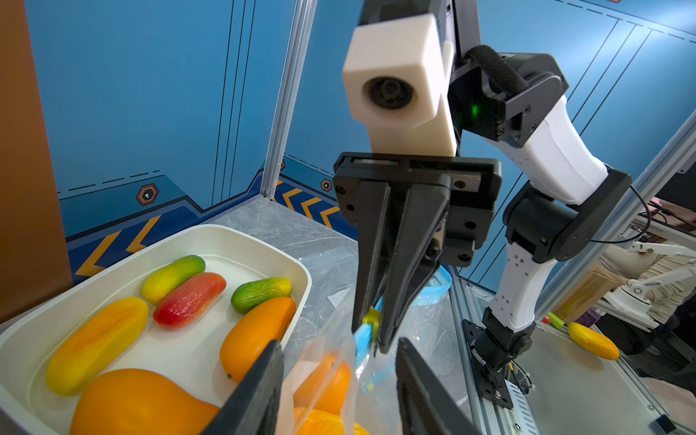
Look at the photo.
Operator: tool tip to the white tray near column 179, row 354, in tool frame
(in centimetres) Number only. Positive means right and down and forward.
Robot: [-24.7, 26.2, 18.0]
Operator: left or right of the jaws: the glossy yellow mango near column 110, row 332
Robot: left
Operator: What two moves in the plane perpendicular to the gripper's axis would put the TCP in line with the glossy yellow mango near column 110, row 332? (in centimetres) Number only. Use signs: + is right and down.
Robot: [-31.0, 19.4]
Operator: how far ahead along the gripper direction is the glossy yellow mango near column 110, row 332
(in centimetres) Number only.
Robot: 16.2
